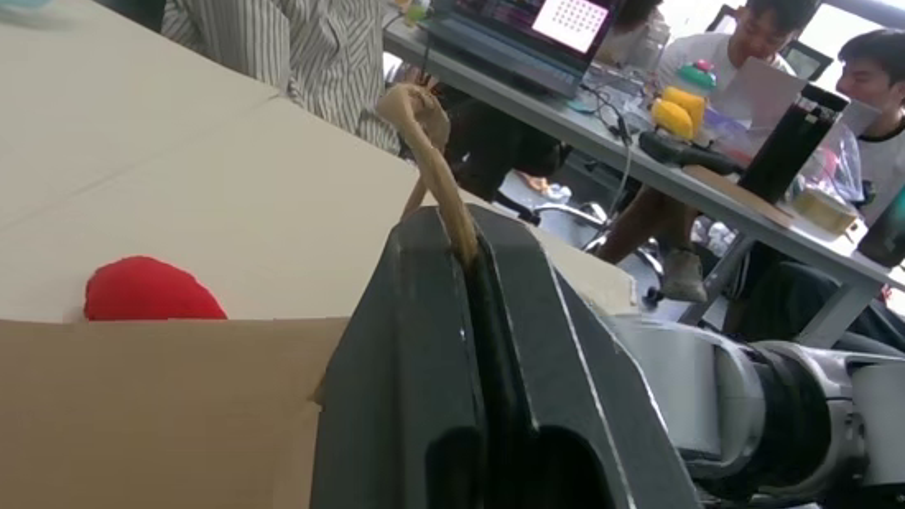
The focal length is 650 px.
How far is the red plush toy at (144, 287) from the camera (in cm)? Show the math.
True span ≈ 6.0 cm
Edges: (85, 289), (202, 287)
Span in pixels = √((202 - 85)² + (289 - 287)²) = 117 px
Distance = focal length · true span / span in pixels = 650 · 6.0 / 117 = 33.3 cm
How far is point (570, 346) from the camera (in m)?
0.064
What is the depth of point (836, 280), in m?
1.121
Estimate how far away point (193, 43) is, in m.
1.008
